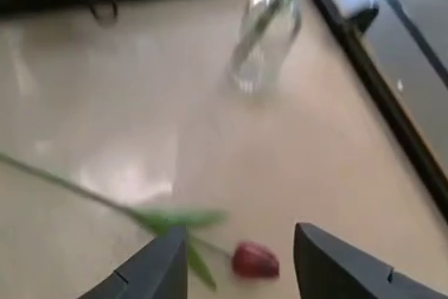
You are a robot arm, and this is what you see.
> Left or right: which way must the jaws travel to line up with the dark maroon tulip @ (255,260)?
Right
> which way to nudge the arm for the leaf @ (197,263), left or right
Left
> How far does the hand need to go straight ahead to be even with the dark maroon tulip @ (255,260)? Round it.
22 cm
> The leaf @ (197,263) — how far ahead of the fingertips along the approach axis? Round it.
22 cm
